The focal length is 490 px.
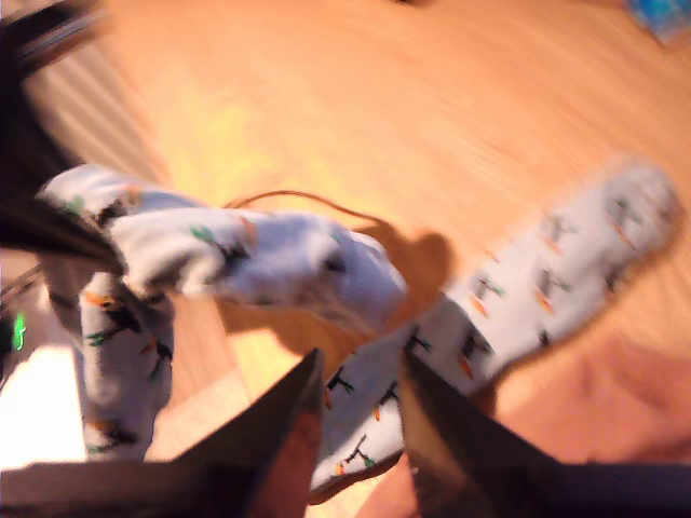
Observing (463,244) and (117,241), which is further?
(463,244)

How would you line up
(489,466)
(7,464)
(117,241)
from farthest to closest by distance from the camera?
1. (7,464)
2. (117,241)
3. (489,466)

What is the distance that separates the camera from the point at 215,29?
61.4 cm

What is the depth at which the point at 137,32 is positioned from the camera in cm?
68.4

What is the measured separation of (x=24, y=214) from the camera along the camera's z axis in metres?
0.159

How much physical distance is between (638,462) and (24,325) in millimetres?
531

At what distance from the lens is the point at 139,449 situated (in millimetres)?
221

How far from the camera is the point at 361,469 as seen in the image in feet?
0.993

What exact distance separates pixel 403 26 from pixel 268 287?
394 mm

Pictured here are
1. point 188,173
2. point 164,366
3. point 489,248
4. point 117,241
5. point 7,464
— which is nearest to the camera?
point 117,241

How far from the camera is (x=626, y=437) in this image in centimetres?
28.1

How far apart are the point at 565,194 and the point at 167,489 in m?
0.357

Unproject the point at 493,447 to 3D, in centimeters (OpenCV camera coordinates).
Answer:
(2.4, 3.1, 8.2)

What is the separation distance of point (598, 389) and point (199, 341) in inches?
11.89

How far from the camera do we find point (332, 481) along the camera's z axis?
1.023ft

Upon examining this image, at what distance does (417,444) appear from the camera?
0.347ft

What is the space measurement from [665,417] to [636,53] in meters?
0.275

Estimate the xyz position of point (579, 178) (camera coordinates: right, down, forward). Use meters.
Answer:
(0.165, -0.061, 0.358)

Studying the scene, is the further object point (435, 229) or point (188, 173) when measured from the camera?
point (188, 173)

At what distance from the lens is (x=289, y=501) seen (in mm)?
93

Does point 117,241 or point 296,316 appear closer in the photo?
point 117,241

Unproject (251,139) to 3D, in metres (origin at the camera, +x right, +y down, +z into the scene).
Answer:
(-0.105, -0.125, 0.503)

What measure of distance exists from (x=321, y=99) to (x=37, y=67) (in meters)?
0.326
